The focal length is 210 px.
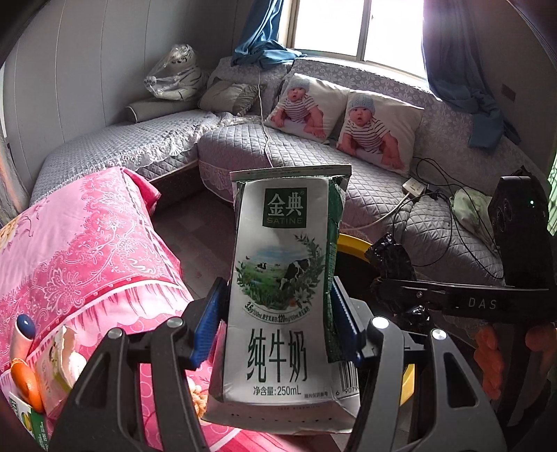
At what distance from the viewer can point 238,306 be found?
3.79 inches

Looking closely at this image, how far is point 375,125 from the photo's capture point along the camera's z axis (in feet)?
2.784

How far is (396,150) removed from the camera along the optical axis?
0.831 meters

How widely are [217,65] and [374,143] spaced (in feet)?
5.385

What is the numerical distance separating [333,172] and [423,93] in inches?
48.55

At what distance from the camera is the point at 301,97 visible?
1001 mm

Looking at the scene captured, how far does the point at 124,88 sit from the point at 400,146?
1983 mm

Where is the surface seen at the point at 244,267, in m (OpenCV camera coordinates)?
(-0.017, 0.021, 0.105)

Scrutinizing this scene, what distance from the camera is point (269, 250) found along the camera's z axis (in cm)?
10.9

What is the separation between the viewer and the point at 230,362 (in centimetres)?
7.9

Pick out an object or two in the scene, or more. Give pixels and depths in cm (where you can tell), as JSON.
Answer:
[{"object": "grey quilted corner sofa", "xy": [244, 146], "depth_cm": 82.5}, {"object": "black bag", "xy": [392, 264], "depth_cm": 16.8}, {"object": "torn packet", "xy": [59, 362]}, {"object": "table", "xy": [77, 250]}]

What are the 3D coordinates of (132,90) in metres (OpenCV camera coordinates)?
(-1.197, -1.117, 1.180)

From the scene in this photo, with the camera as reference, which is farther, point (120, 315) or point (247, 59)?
point (247, 59)

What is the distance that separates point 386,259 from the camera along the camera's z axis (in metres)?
0.172

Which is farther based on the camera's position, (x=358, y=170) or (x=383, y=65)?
(x=383, y=65)

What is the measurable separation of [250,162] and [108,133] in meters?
1.121

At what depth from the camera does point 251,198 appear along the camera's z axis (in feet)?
0.408

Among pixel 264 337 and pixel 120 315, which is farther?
pixel 120 315
